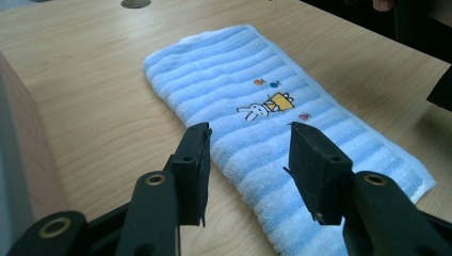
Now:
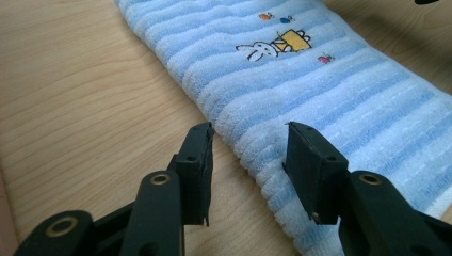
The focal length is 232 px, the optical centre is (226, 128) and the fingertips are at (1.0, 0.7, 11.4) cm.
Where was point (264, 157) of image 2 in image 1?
[258, 194]
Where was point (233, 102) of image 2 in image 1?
[236, 154]
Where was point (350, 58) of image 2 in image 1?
[322, 116]
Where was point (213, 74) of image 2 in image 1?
[221, 132]
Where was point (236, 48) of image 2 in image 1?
[237, 110]
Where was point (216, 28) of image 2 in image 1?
[222, 94]
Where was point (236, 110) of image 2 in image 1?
[238, 160]
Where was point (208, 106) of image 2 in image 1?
[218, 156]
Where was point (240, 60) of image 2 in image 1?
[240, 120]
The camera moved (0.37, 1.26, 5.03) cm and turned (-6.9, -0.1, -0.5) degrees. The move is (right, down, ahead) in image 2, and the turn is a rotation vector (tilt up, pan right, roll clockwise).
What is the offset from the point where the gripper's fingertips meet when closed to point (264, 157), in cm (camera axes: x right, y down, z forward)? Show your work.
In image 1: (258, 194)
Lens distortion: small
Corrected for the turn = (258, 194) rotated by (6.9, 0.1, 0.5) degrees = (257, 165)
Parallax in y = 165 - 157 = 8 px, too small to triangulate
Depth ~ 10.9 cm
Right of the camera = (x - centre x) * depth / focal length = (264 - 226) * 10.9 / 232 = 1.8 cm
Down from the camera = (y - centre y) * depth / focal length = (157 - 128) * 10.9 / 232 = 1.4 cm
Offset = (right, down, depth) - fingertips = (1.8, 1.4, 10.9) - (1.0, 0.7, 11.4) = (0.8, 0.7, -0.5) cm
If I closed now, would that point be between the fingertips? yes
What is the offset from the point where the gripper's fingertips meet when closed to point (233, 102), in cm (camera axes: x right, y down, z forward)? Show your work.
In image 1: (236, 154)
Lens distortion: small
Corrected for the turn = (236, 154) rotated by (6.9, 0.1, 0.5) degrees = (236, 126)
Parallax in y = 126 - 102 = 24 px
Pixels from centre = 126 - 128 = -2 px
Depth = (focal length * move down - pixels from centre * move ahead) / parallax = (232 * 1.26 - (-2) * 5.03) / 24 = (292.32 - (-10.06)) / 24 = 302.38 / 24 = 12.6 cm
Right of the camera = (x - centre x) * depth / focal length = (233 - 226) * 12.6 / 232 = 0.4 cm
Down from the camera = (y - centre y) * depth / focal length = (102 - 128) * 12.6 / 232 = -1.4 cm
Offset = (right, down, depth) - fingertips = (0.4, -1.4, 12.6) - (1.0, 0.7, 11.4) = (-0.6, -2.1, 1.2) cm
If I closed now, would that point be between the fingertips? no
